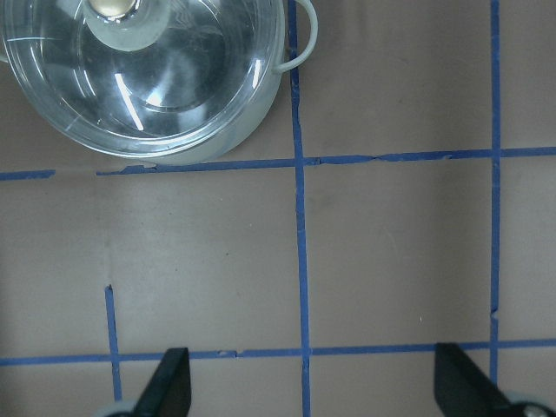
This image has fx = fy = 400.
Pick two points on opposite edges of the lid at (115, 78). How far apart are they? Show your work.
True size: about 21.5 cm
Opposite edges: (18, 78), (261, 78)
Size in pixels = 261 - 18 = 243 px
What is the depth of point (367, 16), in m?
0.47
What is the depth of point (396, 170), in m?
0.49
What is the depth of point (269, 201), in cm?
49.4
